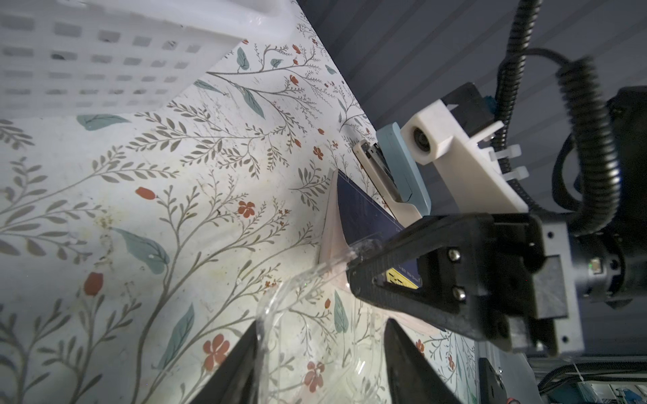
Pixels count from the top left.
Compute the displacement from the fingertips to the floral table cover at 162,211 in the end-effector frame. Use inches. Left 3.8 inches, up 0.8 inches, forward 2.3 inches
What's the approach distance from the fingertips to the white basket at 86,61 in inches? 1.6 inches
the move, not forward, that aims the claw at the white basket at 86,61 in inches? Left 3.6 inches, up 3.7 inches
